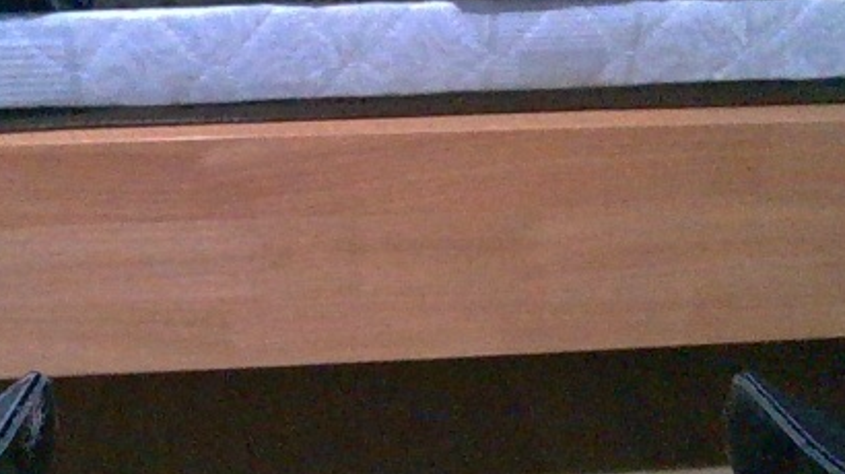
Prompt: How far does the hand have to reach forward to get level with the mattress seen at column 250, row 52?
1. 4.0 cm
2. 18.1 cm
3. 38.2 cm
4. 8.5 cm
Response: 3.

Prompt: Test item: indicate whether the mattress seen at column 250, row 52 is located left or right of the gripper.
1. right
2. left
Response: 2.

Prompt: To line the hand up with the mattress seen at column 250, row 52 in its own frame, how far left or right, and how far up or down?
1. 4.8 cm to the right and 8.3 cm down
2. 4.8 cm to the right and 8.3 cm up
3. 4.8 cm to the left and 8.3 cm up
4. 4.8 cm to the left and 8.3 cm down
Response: 4.

